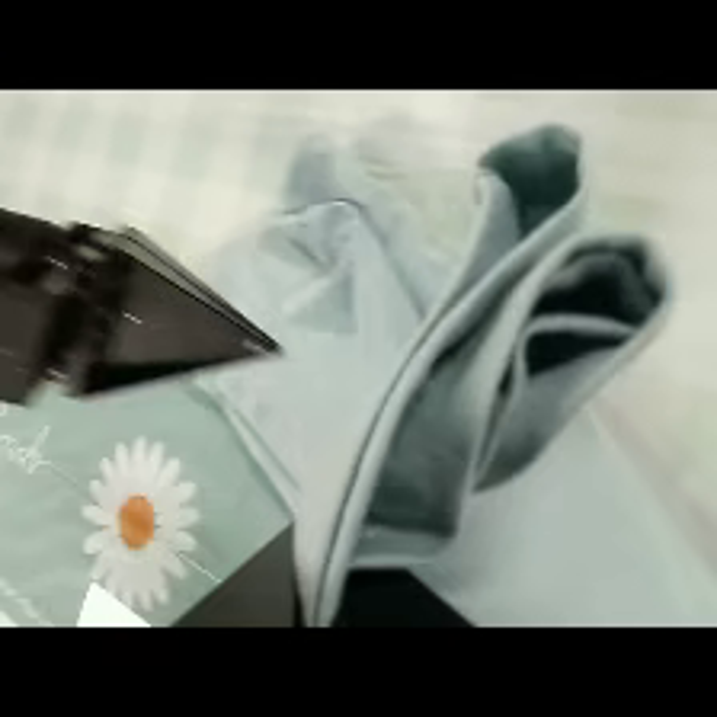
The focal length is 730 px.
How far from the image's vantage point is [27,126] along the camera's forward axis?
0.684 m

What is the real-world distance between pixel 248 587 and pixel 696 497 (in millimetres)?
258

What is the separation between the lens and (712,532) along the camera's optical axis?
0.324 metres

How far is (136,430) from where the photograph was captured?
0.551 m

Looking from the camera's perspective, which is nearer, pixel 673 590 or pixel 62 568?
pixel 673 590

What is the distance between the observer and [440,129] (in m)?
0.430

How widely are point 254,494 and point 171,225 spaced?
0.218m

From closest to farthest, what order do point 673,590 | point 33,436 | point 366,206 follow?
1. point 673,590
2. point 366,206
3. point 33,436

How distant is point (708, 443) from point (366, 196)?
23.6 cm

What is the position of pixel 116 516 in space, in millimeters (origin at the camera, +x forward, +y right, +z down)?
(554, -147, 90)

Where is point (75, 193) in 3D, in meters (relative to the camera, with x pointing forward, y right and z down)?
(0.626, -0.201, -0.175)

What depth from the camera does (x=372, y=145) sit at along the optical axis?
0.456 metres

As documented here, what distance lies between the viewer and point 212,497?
49.8 cm

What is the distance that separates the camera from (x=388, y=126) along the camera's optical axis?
45.0cm

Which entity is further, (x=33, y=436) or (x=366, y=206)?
(x=33, y=436)

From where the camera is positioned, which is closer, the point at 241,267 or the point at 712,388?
the point at 712,388

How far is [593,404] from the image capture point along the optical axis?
358mm

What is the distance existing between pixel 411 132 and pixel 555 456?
21.3cm

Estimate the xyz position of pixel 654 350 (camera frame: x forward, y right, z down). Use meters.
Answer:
(0.347, 0.162, -0.023)

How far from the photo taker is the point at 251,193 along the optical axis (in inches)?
20.05

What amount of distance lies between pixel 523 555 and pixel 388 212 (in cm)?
21.1

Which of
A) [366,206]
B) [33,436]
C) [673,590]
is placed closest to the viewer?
[673,590]

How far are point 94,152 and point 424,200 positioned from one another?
12.87 inches
